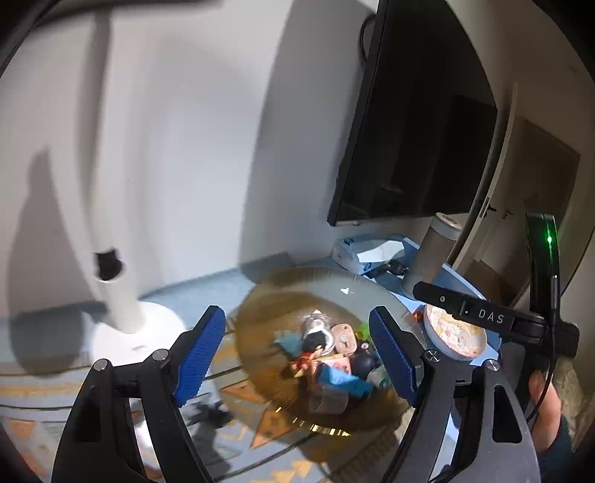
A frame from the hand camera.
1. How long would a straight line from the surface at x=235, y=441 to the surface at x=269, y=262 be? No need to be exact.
approximately 32 centimeters
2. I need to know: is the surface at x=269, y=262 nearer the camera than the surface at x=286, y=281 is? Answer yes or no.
no
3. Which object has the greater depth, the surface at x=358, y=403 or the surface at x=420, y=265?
the surface at x=420, y=265
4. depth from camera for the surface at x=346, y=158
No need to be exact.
approximately 29 centimeters
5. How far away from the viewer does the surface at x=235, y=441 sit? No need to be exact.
approximately 19 centimeters
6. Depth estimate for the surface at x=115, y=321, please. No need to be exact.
approximately 23 centimeters
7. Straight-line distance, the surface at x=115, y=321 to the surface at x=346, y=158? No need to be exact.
approximately 39 centimeters
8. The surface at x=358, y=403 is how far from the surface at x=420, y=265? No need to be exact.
approximately 33 centimeters
